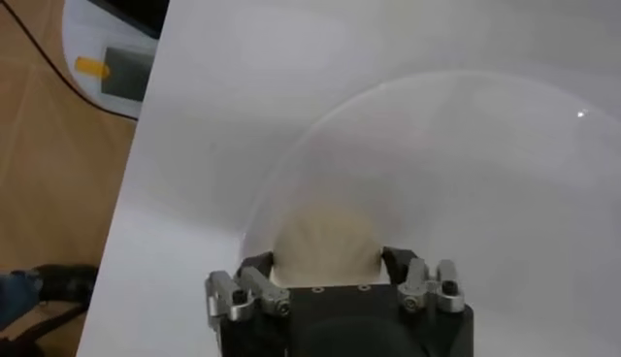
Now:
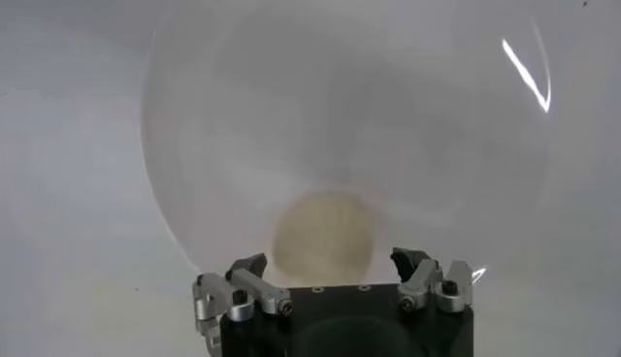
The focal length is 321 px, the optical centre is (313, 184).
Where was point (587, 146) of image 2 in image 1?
out of view
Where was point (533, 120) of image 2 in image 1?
out of view
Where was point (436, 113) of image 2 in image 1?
[539, 265]
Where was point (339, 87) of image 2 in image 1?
[426, 244]
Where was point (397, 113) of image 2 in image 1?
[493, 268]
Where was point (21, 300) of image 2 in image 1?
out of view
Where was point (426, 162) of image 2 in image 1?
[534, 321]
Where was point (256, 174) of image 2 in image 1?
hidden
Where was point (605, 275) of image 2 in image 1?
out of view
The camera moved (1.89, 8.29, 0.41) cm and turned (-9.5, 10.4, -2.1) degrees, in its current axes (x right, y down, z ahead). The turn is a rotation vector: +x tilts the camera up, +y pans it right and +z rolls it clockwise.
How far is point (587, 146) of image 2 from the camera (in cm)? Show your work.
Same point in image 1: out of view, so can't triangulate
Depth ≈ 28.7 cm
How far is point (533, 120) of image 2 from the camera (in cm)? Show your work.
Same point in image 1: out of view, so can't triangulate
Depth ≈ 27.5 cm
